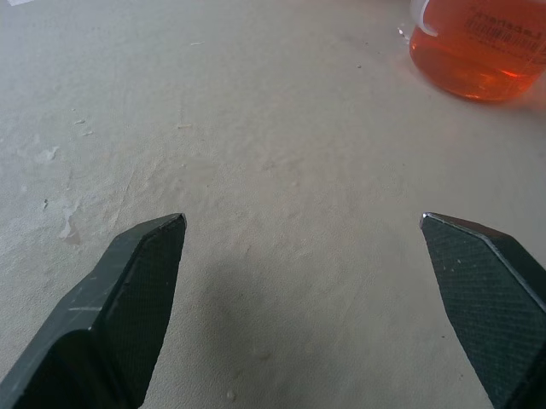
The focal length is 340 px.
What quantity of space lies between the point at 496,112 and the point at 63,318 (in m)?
0.216

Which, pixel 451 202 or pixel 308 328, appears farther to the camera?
pixel 451 202

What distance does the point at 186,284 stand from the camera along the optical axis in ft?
0.349

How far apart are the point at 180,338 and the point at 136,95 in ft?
0.365

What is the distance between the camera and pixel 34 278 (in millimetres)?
101

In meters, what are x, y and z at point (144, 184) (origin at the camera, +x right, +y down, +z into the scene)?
(-0.050, -0.008, 0.127)

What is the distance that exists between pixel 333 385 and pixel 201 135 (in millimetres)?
107

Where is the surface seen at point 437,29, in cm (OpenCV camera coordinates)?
(8.1, -9.0, 17.0)

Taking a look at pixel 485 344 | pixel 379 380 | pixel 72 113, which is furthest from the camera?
pixel 72 113

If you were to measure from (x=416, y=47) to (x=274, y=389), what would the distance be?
0.610ft

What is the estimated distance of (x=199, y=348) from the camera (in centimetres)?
9.6

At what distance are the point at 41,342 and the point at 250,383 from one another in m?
0.056

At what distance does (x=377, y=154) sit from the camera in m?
0.153

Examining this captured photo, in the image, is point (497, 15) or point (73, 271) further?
point (497, 15)

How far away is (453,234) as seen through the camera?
8.5cm

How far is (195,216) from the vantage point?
122 millimetres

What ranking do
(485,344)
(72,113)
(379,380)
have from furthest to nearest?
(72,113)
(379,380)
(485,344)

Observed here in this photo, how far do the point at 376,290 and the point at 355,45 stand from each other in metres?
0.154

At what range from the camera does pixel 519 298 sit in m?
0.061

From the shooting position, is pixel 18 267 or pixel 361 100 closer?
pixel 18 267

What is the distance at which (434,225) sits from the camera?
95 mm

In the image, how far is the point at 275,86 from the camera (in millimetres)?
170

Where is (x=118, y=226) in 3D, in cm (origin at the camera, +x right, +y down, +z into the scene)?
(-5.4, 0.7, 11.5)
